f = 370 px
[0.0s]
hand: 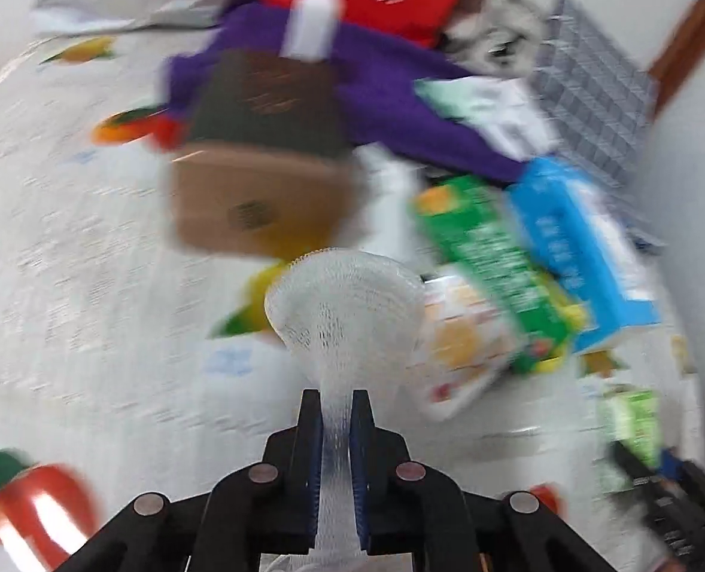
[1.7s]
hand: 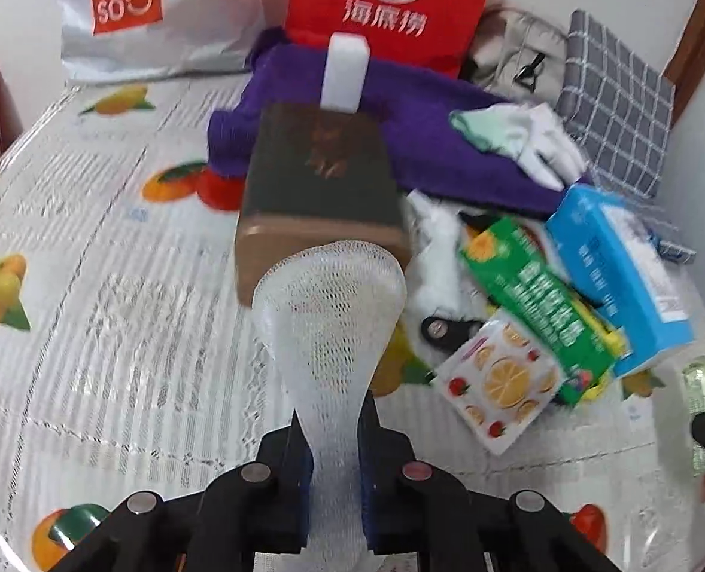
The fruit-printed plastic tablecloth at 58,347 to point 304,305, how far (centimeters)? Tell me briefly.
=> Roughly 15.3 centimeters.
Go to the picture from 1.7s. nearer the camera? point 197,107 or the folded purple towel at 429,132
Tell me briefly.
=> Point 197,107, I think.
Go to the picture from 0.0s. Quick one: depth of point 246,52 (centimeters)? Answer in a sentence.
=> The depth is 18.7 centimeters.
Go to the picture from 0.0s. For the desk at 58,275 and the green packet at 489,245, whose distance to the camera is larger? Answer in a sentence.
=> The green packet, it's more distant.
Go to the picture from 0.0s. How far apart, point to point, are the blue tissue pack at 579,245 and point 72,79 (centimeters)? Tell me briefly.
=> Approximately 43.6 centimeters.
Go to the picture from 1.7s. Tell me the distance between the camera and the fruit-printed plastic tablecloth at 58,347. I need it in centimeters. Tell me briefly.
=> Estimated at 15.0 centimeters.
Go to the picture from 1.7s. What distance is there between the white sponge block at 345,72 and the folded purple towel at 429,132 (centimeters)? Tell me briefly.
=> Around 12.0 centimeters, point to point.
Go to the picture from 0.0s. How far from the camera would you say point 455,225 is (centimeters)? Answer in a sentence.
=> Its depth is about 20.5 centimeters.
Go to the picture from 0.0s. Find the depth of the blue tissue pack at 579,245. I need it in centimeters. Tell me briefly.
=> Roughly 23.4 centimeters from the viewpoint.
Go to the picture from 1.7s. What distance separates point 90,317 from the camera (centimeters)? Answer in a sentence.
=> That's 16.5 centimeters.
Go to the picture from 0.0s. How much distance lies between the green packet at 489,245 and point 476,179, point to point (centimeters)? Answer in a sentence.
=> It comes to 12.6 centimeters.
